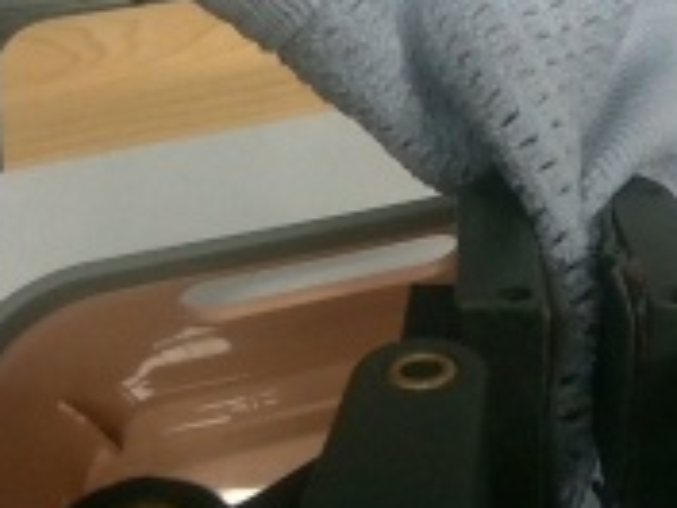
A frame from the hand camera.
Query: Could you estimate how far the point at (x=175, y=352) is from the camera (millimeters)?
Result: 270
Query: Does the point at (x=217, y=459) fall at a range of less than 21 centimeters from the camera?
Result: No
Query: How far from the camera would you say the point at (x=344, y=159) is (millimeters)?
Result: 349
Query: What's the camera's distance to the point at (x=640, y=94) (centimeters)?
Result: 11.4
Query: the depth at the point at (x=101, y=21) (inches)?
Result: 16.4
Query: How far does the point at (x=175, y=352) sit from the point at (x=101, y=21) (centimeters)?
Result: 21.2
